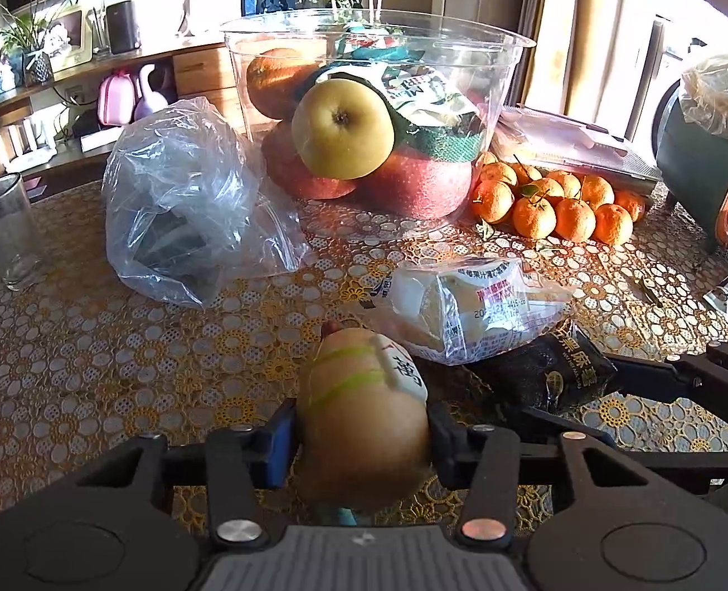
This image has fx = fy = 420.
* **point column 527, row 196 camera distance:** 11.7 in
* **less depth (point column 480, row 99 vs point column 523, row 451):** point column 523, row 451
* **spatial distance point column 349, row 262 to point column 619, row 292:** 7.8 in
